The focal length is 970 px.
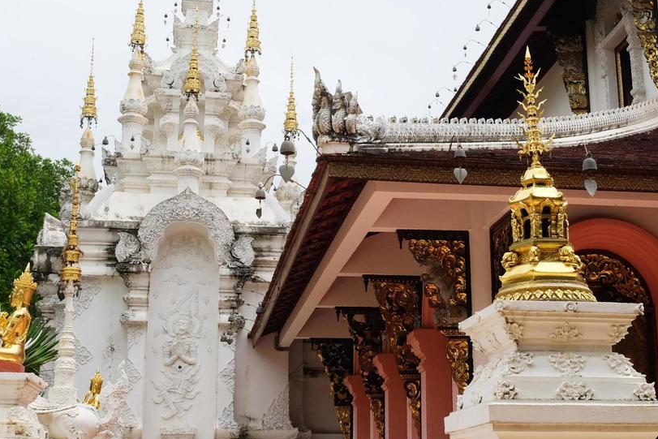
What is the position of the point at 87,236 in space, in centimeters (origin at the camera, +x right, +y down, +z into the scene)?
(-442, 31, 1790)

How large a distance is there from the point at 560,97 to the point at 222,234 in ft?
23.9

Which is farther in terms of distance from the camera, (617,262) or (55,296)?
(55,296)

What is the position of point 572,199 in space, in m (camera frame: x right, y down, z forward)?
(1.97, -0.16, 7.79)

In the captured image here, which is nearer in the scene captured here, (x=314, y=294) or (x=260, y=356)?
(x=314, y=294)

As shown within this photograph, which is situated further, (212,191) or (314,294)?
(212,191)

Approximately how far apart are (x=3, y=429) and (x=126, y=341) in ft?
39.7

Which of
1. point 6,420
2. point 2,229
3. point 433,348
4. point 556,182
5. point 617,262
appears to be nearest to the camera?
point 6,420

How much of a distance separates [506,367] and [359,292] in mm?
9857

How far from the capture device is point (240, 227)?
60.3 feet

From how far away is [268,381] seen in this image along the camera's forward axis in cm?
1809

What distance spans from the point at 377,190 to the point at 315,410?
43.0ft

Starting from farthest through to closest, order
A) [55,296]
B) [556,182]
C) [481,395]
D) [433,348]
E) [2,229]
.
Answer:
[2,229], [55,296], [433,348], [556,182], [481,395]

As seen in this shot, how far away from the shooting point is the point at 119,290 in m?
17.9

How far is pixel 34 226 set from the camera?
83.2 feet

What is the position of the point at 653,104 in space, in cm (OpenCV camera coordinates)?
(318, -113, 936)

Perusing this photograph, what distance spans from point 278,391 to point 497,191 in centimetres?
1124

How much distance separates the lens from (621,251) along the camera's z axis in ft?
29.6

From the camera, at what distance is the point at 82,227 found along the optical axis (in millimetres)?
17866

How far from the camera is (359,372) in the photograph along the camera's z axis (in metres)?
16.6

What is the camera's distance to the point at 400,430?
13.7 metres

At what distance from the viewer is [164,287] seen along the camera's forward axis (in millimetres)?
18110

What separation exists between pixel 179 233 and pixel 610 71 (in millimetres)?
9448
